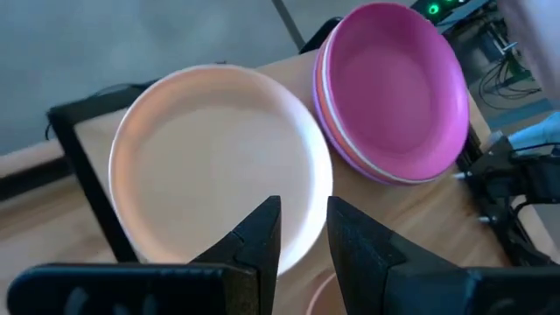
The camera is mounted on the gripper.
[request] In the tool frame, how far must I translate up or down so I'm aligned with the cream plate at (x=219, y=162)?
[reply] 3.1 cm down
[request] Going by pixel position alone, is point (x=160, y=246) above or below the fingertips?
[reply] Below
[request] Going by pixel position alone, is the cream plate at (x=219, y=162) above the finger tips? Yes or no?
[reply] Yes
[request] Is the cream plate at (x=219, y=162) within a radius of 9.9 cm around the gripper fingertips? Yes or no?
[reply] No
